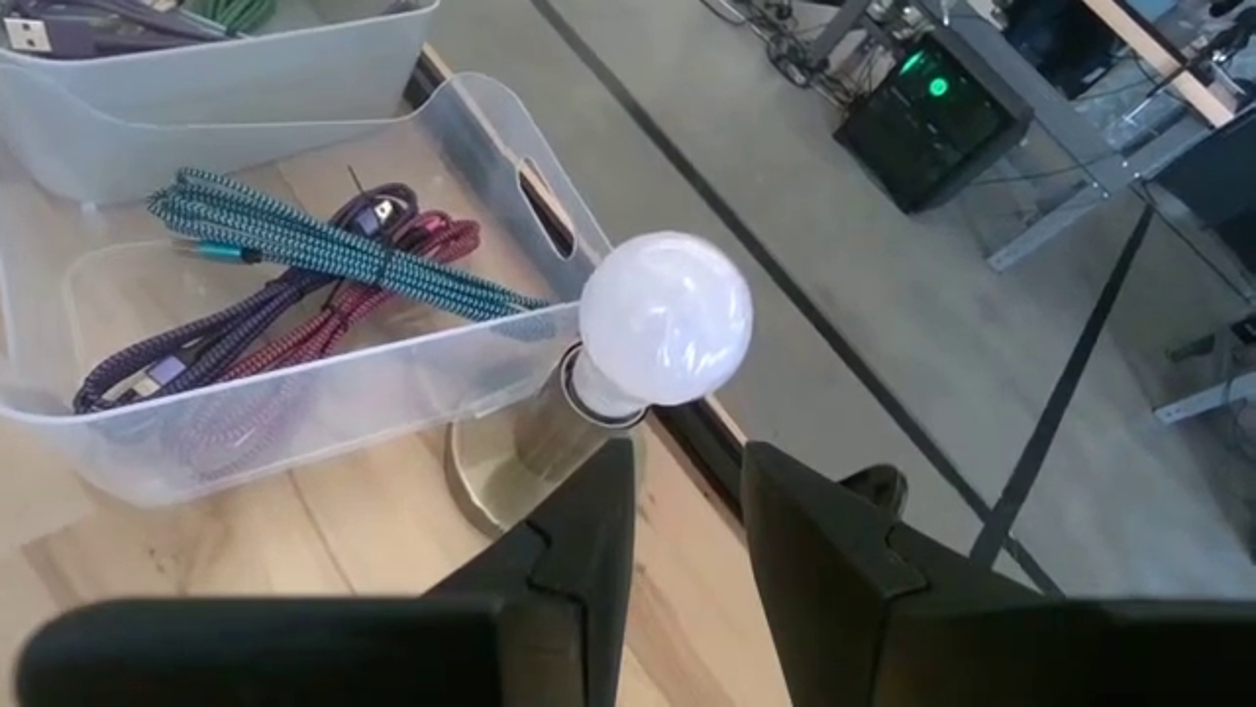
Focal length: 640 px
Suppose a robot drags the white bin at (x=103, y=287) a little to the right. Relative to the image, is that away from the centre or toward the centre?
toward the centre
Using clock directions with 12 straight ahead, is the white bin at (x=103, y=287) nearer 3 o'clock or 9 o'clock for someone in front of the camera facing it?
3 o'clock
